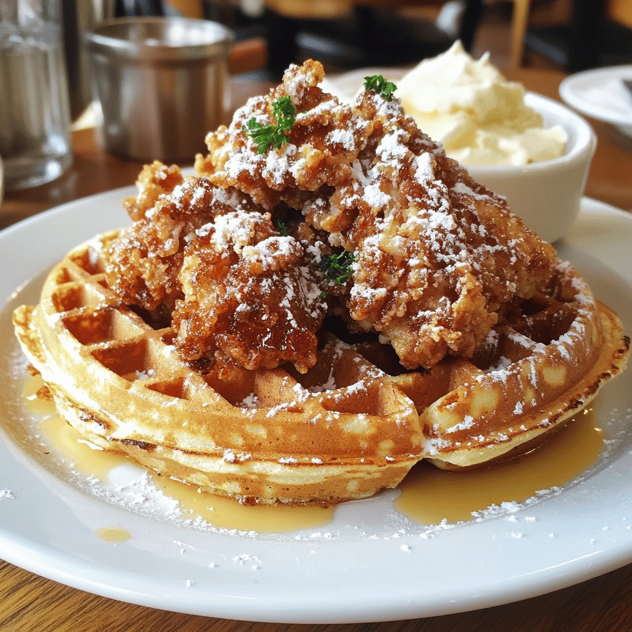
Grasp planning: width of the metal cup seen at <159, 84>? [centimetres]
Somewhere near 7.8cm.
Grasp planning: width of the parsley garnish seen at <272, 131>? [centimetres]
Somewhere near 1.7cm.
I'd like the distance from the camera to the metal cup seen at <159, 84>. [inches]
It's 24.8in away.
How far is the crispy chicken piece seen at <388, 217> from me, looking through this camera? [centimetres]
I'd say 34.2cm.
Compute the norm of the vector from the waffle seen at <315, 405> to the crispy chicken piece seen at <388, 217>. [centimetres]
About 6.1cm apart.
